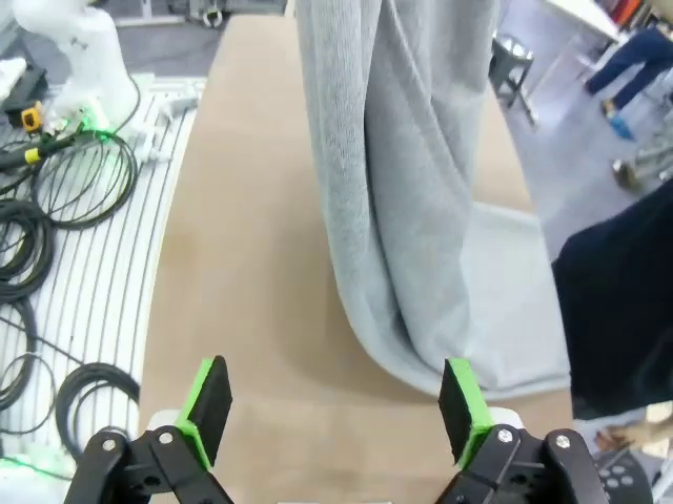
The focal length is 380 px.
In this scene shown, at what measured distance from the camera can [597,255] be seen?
1.864 ft

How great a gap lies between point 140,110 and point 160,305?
508mm

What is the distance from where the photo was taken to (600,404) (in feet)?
1.704

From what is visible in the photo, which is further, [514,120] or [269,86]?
[514,120]

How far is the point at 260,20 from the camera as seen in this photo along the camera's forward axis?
0.707 m

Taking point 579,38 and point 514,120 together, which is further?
point 579,38

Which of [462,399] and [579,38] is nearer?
[462,399]

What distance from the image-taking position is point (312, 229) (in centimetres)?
51.3

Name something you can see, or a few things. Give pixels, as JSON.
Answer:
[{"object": "pants", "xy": [405, 198]}]

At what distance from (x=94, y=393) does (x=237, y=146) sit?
0.443 m

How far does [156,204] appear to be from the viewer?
64.3 cm

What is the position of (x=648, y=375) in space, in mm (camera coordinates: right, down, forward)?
(473, 172, 421)

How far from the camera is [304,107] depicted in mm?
606

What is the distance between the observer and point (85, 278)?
552 mm

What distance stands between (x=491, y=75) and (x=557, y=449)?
233.6 cm

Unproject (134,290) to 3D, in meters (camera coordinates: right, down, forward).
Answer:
(-0.337, 0.047, 0.569)

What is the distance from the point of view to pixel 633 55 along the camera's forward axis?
198.4 cm

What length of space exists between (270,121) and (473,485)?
1.961ft
